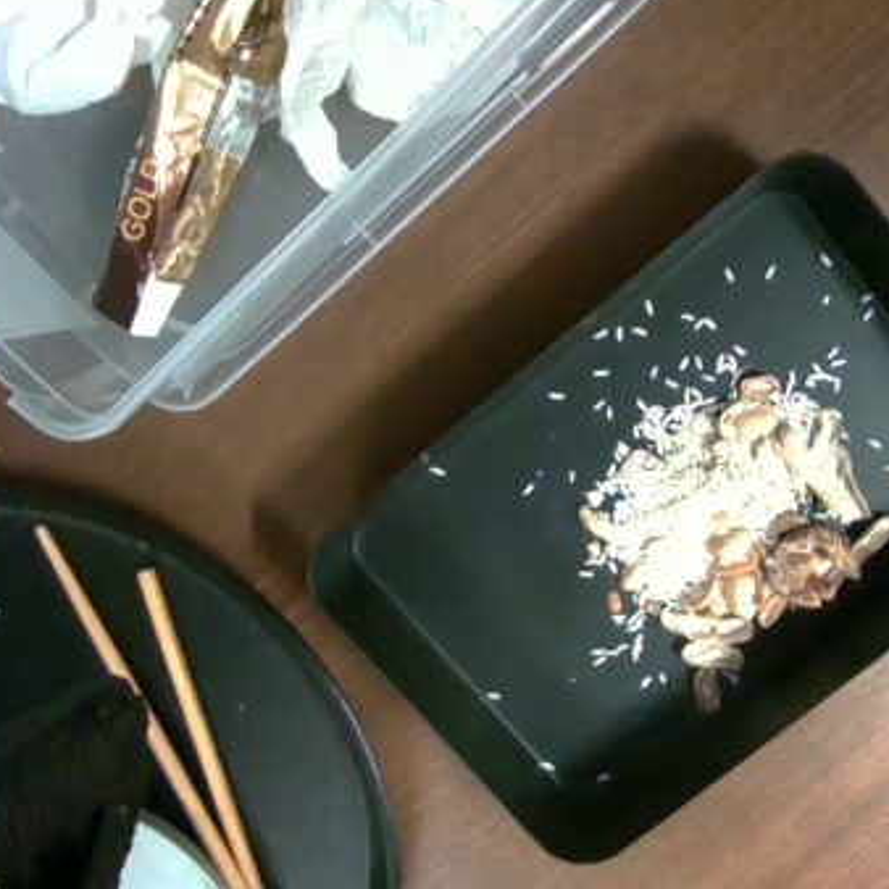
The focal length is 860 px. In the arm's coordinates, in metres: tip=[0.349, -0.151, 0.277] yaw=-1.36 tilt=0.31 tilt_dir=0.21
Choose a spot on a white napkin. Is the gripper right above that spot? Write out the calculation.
White napkin: at (38, 17)
Going straight down, the gripper lands at: (550, 416)
Offset right in the image: about -0.193 m
Offset up in the image: about 0.155 m
Image right, in the arm's axes = (cos(yaw), sin(yaw)) = (cos(-1.36), sin(-1.36)) = (0.209, -0.978)
Image up, in the arm's axes = (-sin(yaw), cos(yaw)) = (0.978, 0.209)
Move = offset right * image right + offset up * image up = -0.193 * (0.209, -0.978) + 0.155 * (0.978, 0.209) = (0.111, 0.221) m
Goal = tip + move = (0.349, -0.151) + (0.111, 0.221) = (0.460, 0.070) m
Length of the move = sqrt(0.111^2 + 0.221^2) = 0.247 m
Lined up (within 0.02 m)? 0.247 >= 0.02, so no
